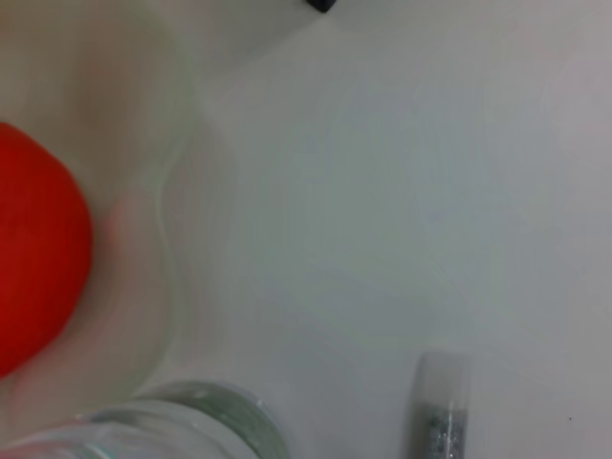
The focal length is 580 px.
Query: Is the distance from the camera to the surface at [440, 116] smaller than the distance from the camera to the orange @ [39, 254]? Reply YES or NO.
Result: NO
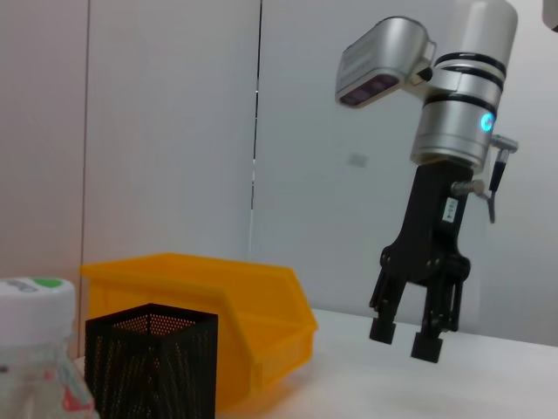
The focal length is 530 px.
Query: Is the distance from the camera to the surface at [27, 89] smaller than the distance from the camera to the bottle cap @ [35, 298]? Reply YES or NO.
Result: NO
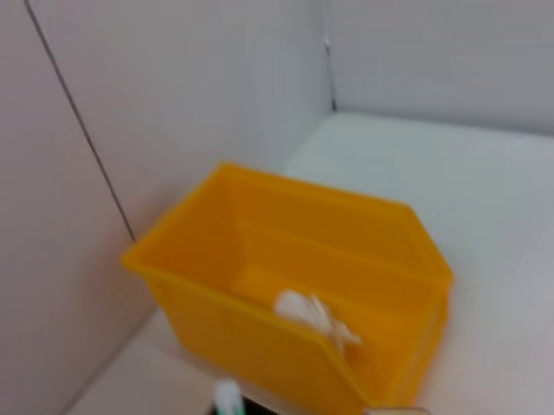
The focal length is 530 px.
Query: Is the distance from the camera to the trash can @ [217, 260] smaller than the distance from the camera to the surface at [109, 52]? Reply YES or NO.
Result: NO
